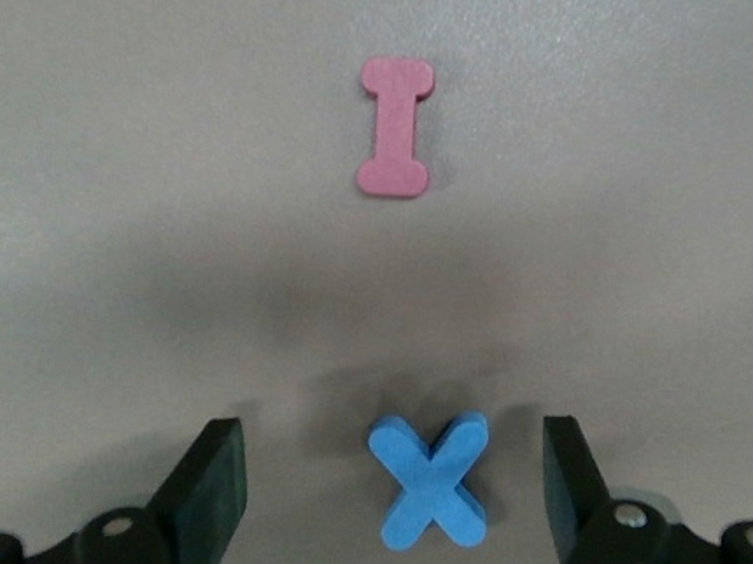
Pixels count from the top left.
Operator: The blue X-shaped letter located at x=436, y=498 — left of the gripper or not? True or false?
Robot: False
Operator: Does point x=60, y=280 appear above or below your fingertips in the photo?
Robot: Above
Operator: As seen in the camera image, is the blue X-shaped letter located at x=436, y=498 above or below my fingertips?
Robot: Below
